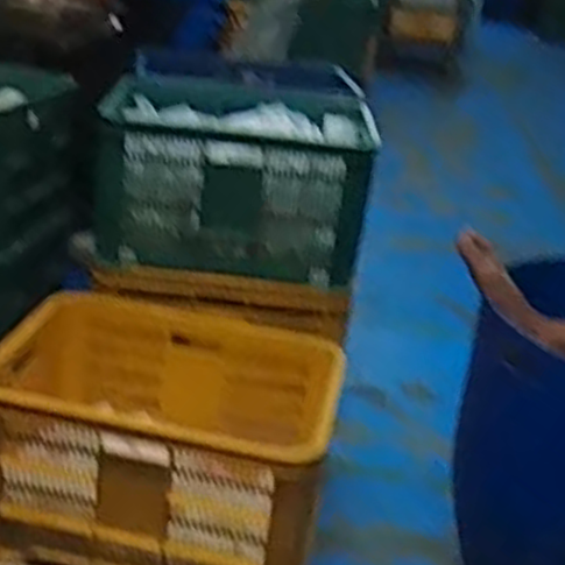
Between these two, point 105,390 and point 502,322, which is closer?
point 502,322

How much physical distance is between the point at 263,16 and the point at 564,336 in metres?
1.247

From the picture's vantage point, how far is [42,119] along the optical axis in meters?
1.566

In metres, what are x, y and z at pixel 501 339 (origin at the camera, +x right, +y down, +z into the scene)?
(0.304, 0.079, 1.248)

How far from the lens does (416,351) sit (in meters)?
2.024

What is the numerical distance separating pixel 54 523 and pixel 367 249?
1.311 m

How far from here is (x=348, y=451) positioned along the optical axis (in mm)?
1883

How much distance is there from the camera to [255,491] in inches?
48.28

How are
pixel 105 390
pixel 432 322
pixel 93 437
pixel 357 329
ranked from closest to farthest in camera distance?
1. pixel 93 437
2. pixel 105 390
3. pixel 357 329
4. pixel 432 322

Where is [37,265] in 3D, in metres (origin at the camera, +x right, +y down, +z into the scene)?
(-0.477, -0.034, 1.721)

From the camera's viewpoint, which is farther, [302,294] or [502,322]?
[302,294]

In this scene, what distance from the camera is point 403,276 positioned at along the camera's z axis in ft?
7.740

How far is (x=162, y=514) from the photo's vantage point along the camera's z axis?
1.262 meters

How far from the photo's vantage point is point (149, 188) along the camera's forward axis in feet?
5.063

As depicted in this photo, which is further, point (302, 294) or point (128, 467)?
point (302, 294)

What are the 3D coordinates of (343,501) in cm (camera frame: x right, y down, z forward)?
(10.5, 37.9, 154.9)

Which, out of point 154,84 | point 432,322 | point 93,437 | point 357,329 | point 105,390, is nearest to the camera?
point 93,437

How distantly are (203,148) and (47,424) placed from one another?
550mm

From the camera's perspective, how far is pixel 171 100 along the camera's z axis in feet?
5.840

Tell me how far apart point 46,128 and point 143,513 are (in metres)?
0.723

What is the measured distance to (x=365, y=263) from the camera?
88.69 inches

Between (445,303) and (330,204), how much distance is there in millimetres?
876

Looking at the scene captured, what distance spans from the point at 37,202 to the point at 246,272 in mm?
414
